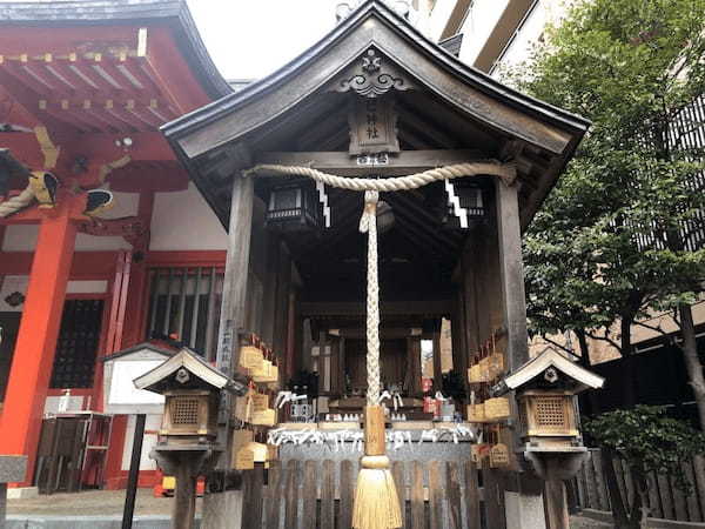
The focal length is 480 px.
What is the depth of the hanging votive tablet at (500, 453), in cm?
420.7
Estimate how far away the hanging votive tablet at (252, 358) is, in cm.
430.5
